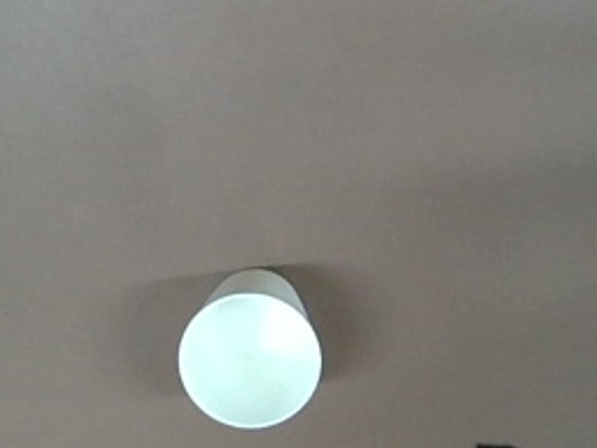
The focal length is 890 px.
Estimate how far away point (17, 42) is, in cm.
54.0
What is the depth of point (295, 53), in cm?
53.7
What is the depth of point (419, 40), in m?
0.53
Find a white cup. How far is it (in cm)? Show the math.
Position in the image: (249, 348)
Edge pixels: (207, 414), (298, 299)
Span in the image = √((298 - 207)² + (414 - 299)²) = 147 px
Actual span ≈ 8.0 cm
Depth = focal length · actual span / span in the image = 890 · 8.0 / 147 = 48.4 cm
